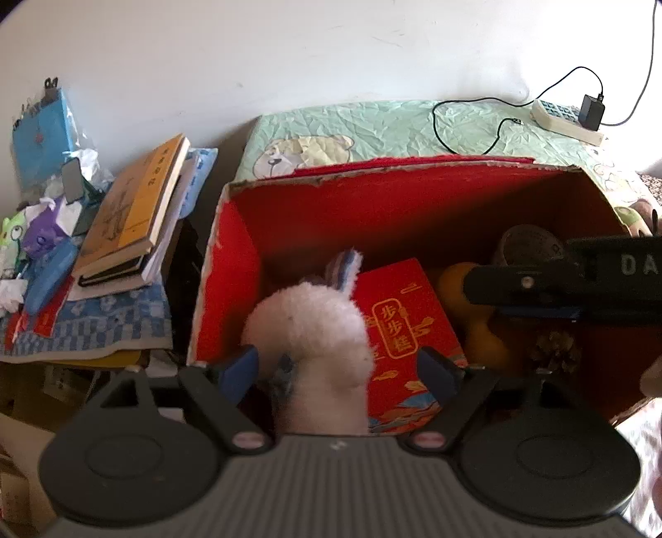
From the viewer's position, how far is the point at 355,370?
0.493ft

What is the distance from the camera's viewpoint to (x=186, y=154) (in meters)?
0.496

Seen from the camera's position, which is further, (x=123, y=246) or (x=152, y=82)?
(x=152, y=82)

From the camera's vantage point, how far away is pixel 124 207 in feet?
1.238

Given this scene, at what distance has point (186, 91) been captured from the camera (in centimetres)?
47.6

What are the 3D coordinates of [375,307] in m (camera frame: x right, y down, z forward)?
(0.026, 0.024, 0.237)

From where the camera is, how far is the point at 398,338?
22.1 cm

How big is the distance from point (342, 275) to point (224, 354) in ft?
0.332

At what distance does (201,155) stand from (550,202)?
21.53 inches

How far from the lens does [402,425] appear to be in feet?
0.610

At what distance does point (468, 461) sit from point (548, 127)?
65.7 centimetres

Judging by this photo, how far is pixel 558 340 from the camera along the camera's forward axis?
0.679 ft

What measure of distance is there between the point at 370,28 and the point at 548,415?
602 millimetres

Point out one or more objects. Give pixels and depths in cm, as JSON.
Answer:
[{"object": "plain white wall", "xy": [289, 49], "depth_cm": 44.6}, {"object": "red cardboard box", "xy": [372, 198], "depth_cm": 22.0}, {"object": "white plush toy", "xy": [314, 331], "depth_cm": 15.6}]

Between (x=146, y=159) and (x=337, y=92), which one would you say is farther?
(x=337, y=92)

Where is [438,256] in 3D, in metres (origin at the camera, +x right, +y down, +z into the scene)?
(0.087, -0.018, 0.269)

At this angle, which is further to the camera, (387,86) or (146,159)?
(387,86)

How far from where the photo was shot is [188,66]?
0.433 meters
